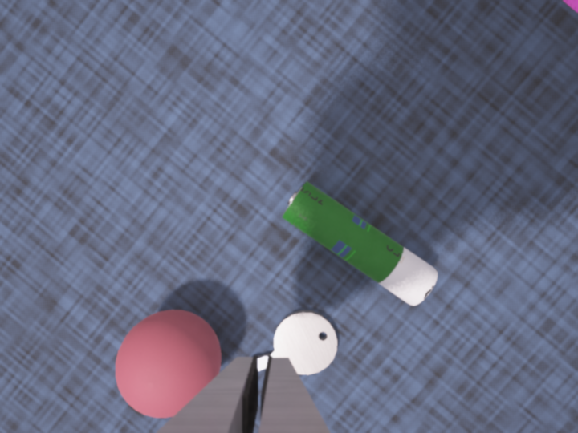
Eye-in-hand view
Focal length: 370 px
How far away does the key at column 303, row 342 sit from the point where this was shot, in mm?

163 millimetres.

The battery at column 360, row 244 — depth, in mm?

146 millimetres.

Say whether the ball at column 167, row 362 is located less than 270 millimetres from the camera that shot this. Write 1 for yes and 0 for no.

1

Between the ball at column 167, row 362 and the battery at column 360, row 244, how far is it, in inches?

3.2 inches.

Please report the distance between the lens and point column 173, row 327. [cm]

13.9 centimetres.

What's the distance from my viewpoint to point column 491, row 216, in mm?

162 millimetres.

